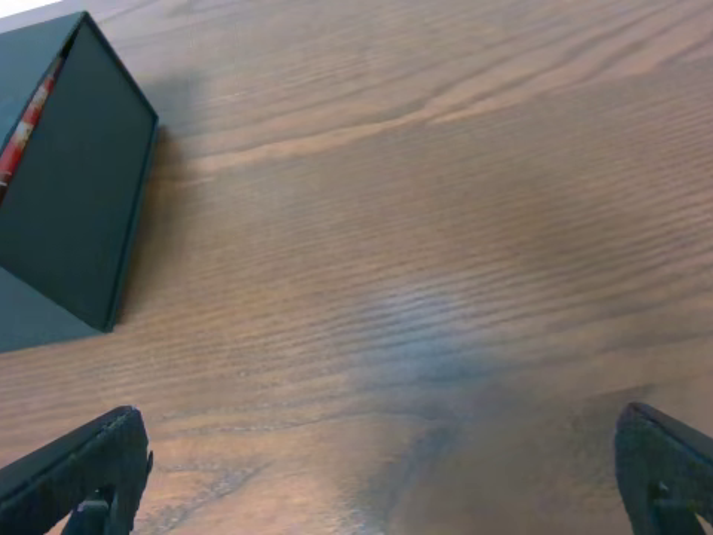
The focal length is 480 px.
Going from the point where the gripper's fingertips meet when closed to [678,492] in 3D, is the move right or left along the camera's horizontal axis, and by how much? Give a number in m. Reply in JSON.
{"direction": "right", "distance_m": 0.049}

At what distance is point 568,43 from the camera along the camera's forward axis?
0.309m

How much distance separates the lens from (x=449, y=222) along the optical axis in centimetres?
24.9

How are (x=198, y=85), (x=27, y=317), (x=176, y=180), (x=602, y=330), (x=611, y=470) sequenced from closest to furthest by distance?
(x=611, y=470) → (x=602, y=330) → (x=27, y=317) → (x=176, y=180) → (x=198, y=85)

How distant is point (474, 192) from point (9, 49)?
26.6 cm

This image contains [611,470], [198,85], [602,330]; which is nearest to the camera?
[611,470]

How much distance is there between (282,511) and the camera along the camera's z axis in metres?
0.189

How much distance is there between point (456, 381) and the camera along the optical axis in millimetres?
202

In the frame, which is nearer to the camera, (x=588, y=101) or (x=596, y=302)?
(x=596, y=302)

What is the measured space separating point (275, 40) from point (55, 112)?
192 mm

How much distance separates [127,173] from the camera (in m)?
0.302

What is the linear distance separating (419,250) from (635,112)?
149 mm

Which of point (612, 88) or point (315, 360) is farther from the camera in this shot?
point (612, 88)

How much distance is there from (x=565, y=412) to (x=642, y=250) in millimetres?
87

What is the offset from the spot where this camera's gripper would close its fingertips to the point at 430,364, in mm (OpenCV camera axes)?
(29, 8, 114)

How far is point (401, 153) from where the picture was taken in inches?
11.17

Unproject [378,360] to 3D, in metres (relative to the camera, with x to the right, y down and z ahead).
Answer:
(0.010, 0.041, 0.215)

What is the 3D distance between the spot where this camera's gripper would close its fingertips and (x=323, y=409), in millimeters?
118

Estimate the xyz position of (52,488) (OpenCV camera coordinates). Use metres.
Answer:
(-0.044, 0.032, 0.071)

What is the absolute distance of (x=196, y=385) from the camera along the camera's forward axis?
0.228 m

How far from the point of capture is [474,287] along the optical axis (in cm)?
22.5

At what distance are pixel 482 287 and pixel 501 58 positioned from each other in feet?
0.581

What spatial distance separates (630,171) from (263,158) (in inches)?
8.31

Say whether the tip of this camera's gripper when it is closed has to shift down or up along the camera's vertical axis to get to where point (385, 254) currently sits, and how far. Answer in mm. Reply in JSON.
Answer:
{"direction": "up", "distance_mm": 41}

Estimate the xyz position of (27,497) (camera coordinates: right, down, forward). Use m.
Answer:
(-0.044, 0.031, 0.066)

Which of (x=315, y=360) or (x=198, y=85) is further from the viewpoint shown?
(x=198, y=85)

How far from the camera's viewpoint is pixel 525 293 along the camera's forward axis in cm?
21.8
